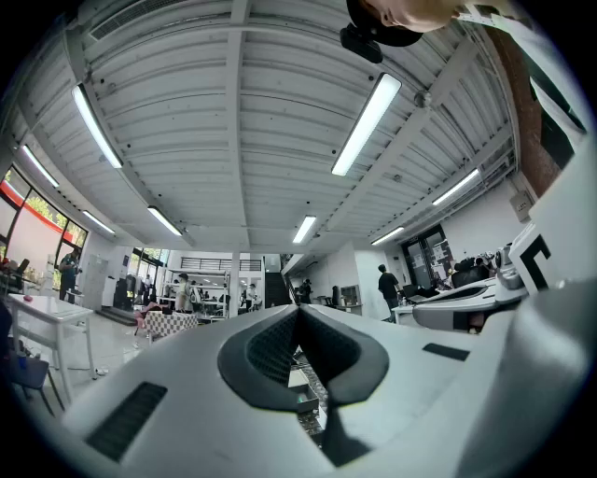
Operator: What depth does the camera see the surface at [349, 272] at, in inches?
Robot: About 176.8 inches
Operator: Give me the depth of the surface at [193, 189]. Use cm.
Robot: About 210.2 centimetres
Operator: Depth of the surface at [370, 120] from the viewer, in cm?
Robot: About 105.1 centimetres
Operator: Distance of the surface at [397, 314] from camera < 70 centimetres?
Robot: Nope
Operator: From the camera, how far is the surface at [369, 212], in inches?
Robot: About 129.9 inches
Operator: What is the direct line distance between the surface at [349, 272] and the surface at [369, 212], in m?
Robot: About 2.163 metres
